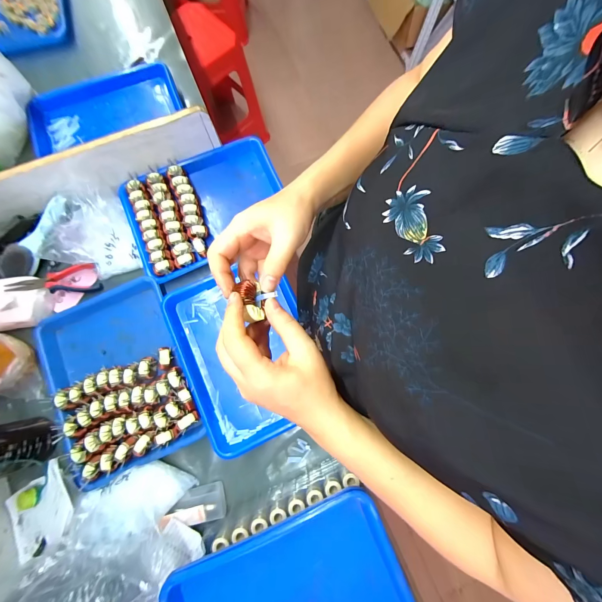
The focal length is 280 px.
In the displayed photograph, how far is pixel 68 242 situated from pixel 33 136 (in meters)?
0.329

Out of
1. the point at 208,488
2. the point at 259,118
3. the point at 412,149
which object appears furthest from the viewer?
the point at 259,118

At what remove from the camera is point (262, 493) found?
1.626 feet

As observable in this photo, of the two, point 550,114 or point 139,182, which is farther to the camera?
point 139,182

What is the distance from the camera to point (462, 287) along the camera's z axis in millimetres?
161

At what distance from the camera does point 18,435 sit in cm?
46.4

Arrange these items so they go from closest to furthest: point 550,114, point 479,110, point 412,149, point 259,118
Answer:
point 550,114 → point 479,110 → point 412,149 → point 259,118

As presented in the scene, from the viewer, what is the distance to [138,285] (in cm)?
56.4

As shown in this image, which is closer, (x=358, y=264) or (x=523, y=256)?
(x=523, y=256)

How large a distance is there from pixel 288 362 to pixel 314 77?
2.033 meters

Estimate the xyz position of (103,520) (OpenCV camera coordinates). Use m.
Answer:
(-0.319, 0.355, 0.451)

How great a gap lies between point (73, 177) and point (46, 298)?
0.244 metres

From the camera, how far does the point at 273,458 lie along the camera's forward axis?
545 millimetres

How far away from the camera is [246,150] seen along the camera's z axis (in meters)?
0.638

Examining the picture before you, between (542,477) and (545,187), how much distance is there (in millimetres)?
138

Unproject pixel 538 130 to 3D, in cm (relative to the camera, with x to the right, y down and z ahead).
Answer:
(11.3, -8.2, 13.4)

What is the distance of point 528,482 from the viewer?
0.141 meters

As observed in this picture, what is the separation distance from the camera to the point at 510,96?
14.7 cm

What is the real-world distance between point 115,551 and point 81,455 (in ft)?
0.521

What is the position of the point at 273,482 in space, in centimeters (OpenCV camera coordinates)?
(-5.1, 33.1, 50.9)

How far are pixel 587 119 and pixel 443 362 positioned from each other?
127 mm

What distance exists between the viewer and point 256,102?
3.996ft
